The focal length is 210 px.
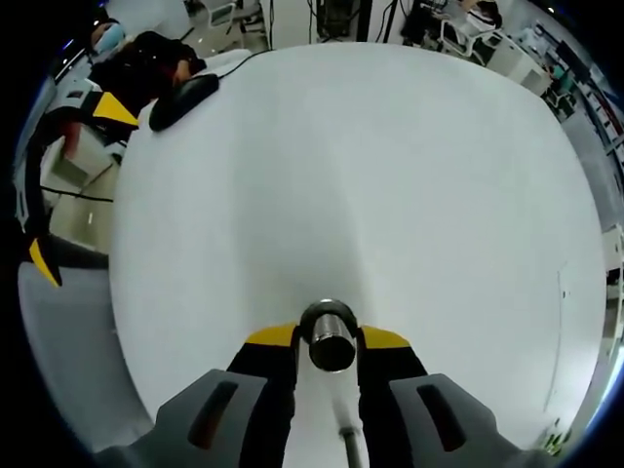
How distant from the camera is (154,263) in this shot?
5.89 inches

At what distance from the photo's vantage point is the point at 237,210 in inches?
6.22

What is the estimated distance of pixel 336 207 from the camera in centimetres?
15.6

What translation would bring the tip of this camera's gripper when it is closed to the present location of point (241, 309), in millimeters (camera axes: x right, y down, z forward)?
(-62, -8, 15)

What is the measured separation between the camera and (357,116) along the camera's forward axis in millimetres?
177

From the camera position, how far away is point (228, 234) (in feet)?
0.51

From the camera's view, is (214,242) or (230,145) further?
(230,145)

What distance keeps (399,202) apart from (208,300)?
0.564ft

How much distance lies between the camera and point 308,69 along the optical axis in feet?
0.65

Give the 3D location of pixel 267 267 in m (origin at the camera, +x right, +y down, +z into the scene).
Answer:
(-0.037, 0.022, 0.148)

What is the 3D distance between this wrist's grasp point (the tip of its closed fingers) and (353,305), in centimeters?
2.9

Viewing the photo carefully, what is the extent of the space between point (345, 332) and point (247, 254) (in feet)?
0.32

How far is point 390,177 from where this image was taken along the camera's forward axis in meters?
0.16

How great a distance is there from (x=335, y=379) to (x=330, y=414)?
3.6cm

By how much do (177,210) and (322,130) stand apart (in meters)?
0.15

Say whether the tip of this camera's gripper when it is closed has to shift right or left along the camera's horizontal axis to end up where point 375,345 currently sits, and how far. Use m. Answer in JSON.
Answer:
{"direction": "right", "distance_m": 0.022}

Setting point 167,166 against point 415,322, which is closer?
point 415,322

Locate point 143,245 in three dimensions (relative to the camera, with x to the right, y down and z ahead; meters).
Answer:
(-0.176, 0.007, 0.154)

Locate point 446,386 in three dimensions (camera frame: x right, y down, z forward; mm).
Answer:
(43, 50, 46)

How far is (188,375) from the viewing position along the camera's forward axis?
127 millimetres

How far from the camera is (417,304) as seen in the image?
13.8 centimetres

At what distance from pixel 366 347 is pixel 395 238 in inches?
3.62

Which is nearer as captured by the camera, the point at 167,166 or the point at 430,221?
the point at 430,221

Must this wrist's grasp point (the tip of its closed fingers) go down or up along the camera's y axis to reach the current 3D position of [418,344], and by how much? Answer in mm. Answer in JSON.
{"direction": "down", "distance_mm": 21}

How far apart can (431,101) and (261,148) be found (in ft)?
0.69
